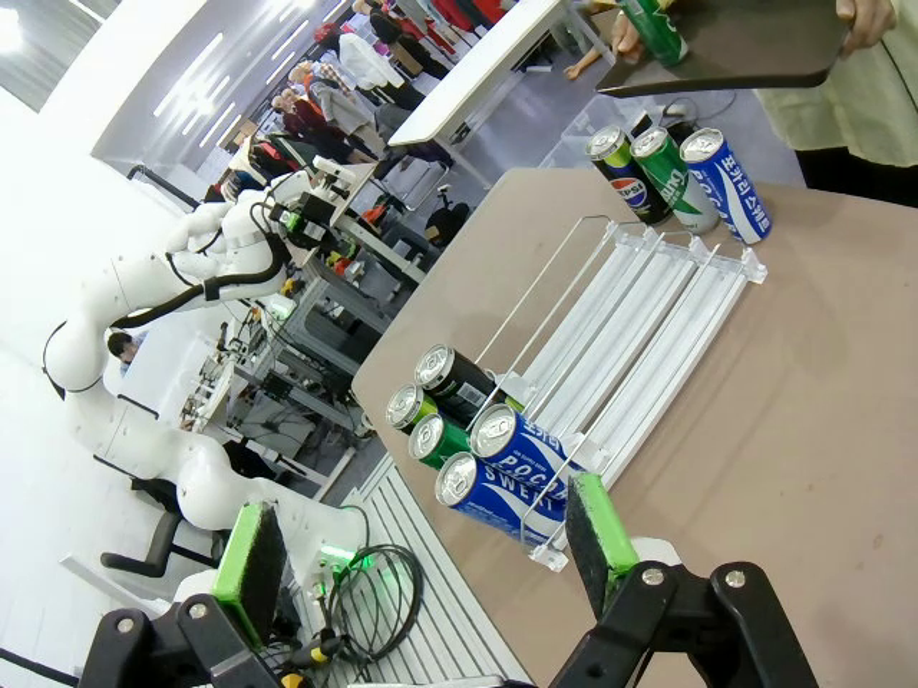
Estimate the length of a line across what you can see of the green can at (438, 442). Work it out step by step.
Actual size ≈ 4.6 cm
Edges: (426, 464), (450, 425)
Size in the image = √((450 - 426)² + (464 - 425)²) = 46 px
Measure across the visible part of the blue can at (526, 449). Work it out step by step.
Actual size ≈ 4.9 cm
Edges: (511, 475), (540, 428)
Size in the image = √((540 - 511)² + (475 - 428)²) = 55 px
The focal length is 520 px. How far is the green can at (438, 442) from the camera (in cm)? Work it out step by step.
Depth = focal length × actual size / size in the image = 520 × 4.6 / 46 = 52.0 cm
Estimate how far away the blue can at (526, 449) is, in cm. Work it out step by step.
Depth = focal length × actual size / size in the image = 520 × 4.9 / 55 = 46.3 cm
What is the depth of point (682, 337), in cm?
51.8
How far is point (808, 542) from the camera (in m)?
0.32
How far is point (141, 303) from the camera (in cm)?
76.0
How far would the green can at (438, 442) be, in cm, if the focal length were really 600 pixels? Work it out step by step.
Depth = focal length × actual size / size in the image = 600 × 4.6 / 46 = 60.0 cm
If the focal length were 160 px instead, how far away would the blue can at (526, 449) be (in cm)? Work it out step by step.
Depth = focal length × actual size / size in the image = 160 × 4.9 / 55 = 14.3 cm
